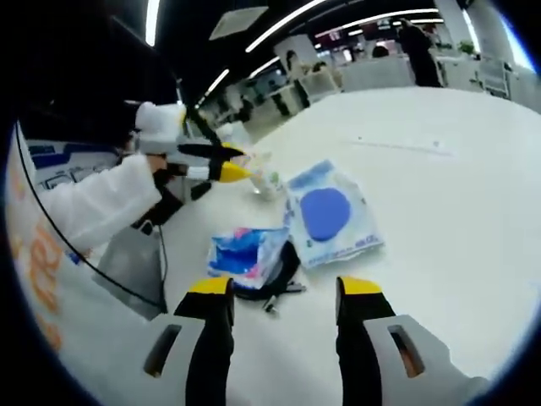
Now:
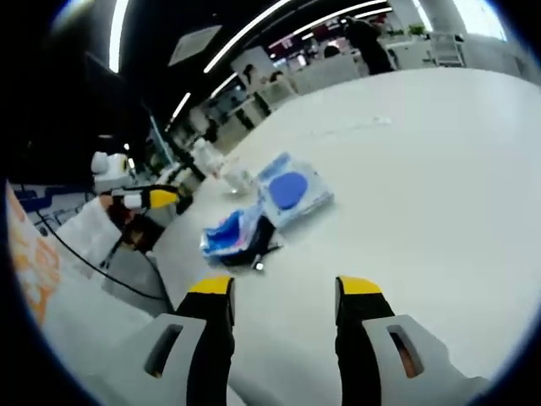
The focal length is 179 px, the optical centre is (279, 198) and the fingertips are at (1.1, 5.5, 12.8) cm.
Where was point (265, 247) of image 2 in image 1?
[285, 286]
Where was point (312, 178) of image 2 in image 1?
[358, 206]
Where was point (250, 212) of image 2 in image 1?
[273, 239]
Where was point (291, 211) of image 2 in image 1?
[326, 247]
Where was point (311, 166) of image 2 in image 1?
[358, 187]
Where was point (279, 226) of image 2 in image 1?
[307, 265]
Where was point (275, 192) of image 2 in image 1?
[309, 212]
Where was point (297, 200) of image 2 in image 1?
[336, 232]
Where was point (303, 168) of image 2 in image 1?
[347, 187]
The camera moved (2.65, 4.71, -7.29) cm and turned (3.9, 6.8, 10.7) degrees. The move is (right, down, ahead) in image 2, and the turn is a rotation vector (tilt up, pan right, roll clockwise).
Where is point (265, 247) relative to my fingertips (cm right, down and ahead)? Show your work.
Same point in image 1: (285, 286)
Lens distortion: too large to triangulate
Estimated depth: about 27.4 cm
Right of the camera: about -2.2 cm
Down from the camera: about 7.7 cm
From the fingertips = (right, down, depth) - fingertips = (-2.2, 7.7, 27.4) - (1.1, 5.5, 12.8) = (-3.3, 2.2, 14.6) cm
Would closing now pinch that exact spot? no
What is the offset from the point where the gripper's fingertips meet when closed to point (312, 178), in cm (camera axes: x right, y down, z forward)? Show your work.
Same point in image 1: (358, 206)
Lens distortion: small
Without the rotation = (358, 206) rotated by (-3.9, -6.8, -10.7) degrees = (335, 205)
Disparity in y = 205 - 178 = 27 px
Pixels from centre = 205 - 198 = 7 px
Depth = (focal length * move down - pixels from centre * move ahead) / disparity = (179 * 4.71 - 7 * (-7.29)) / 27 = (843.09 - (-51.03)) / 27 = 894.12 / 27 = 33.1 cm
Right of the camera = (x - centre x) * depth / focal length = (312 - 279) * 33.1 / 179 = 6.1 cm
Down from the camera = (y - centre y) * depth / focal length = (178 - 198) * 33.1 / 179 = -3.7 cm
From the fingertips = (right, down, depth) - fingertips = (6.1, -3.7, 33.1) - (1.1, 5.5, 12.8) = (5.0, -9.2, 20.3) cm
Would closing now pinch that exact spot? no
